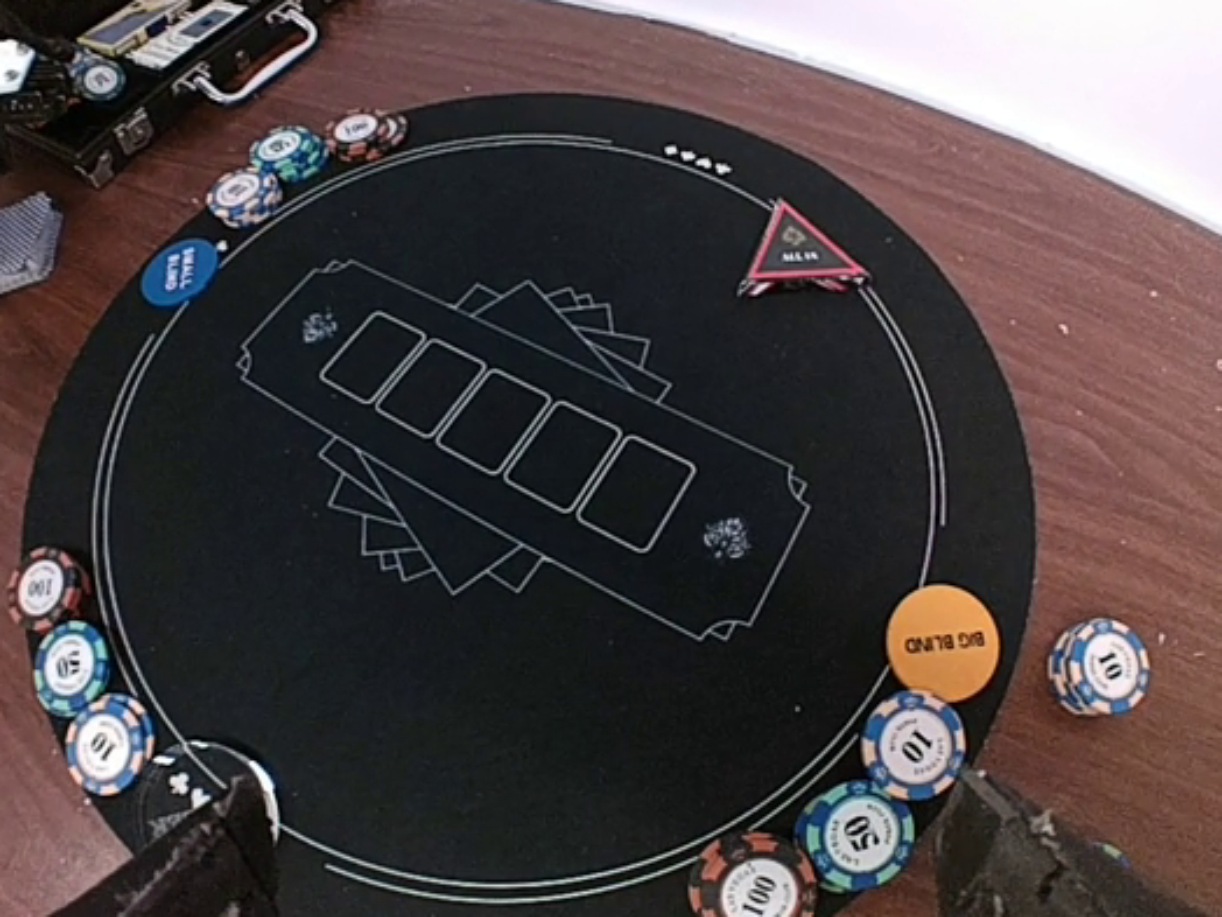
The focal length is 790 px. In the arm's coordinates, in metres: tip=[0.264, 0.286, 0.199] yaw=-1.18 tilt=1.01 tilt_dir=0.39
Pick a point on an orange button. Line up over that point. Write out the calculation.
Orange button: at (940, 640)
Where the gripper would land: (622, 869)
Gap right in the picture ≈ 0.127 m
Gap up in the picture ≈ 0.078 m
Picture right, in the arm's axes = (cos(yaw), sin(yaw)) = (cos(-1.18), sin(-1.18)) = (0.381, -0.925)
Picture up, in the arm's axes = (-sin(yaw), cos(yaw)) = (0.925, 0.381)
Move = gap right · picture right + gap up · picture up = 0.127 · (0.381, -0.925) + 0.078 · (0.925, 0.381) = (0.121, -0.088) m
Goal = tip + move = (0.264, 0.286) + (0.121, -0.088) = (0.385, 0.198) m
Distance to move = √(0.121² + (-0.088)²) = 0.150 m
Lined up before the move (within 0.02 m)? 0.150 ≥ 0.02, so no
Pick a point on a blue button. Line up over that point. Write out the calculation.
Blue button: at (185, 271)
Where the gripper would land: (622, 869)
Gap right in the picture ≈ -0.236 m
Gap up in the picture ≈ 0.283 m
Picture right, in the arm's axes = (cos(yaw), sin(yaw)) = (cos(-1.18), sin(-1.18)) = (0.381, -0.925)
Picture up, in the arm's axes = (-sin(yaw), cos(yaw)) = (0.925, 0.381)
Move = gap right · picture right + gap up · picture up = -0.236 · (0.381, -0.925) + 0.283 · (0.925, 0.381) = (0.172, 0.326) m
Goal = tip + move = (0.264, 0.286) + (0.172, 0.326) = (0.436, 0.612) m
Distance to move = √(0.172² + 0.326²) = 0.369 m
Lined up before the move (within 0.02 m)? 0.369 ≥ 0.02, so no
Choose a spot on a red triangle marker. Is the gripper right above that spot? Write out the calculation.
Red triangle marker: at (801, 253)
Where the gripper would land: (622, 869)
Gap right in the picture ≈ 0.096 m
Gap up in the picture ≈ 0.274 m
Picture right, in the arm's axes = (cos(yaw), sin(yaw)) = (cos(-1.18), sin(-1.18)) = (0.381, -0.925)
Picture up, in the arm's axes = (-sin(yaw), cos(yaw)) = (0.925, 0.381)
Move = gap right · picture right + gap up · picture up = 0.096 · (0.381, -0.925) + 0.274 · (0.925, 0.381) = (0.290, 0.016) m
Goal = tip + move = (0.264, 0.286) + (0.290, 0.016) = (0.554, 0.302) m
Distance to move = √(0.290² + 0.016²) = 0.290 m
Lined up (within 0.02 m)? 0.290 ≥ 0.02, so no
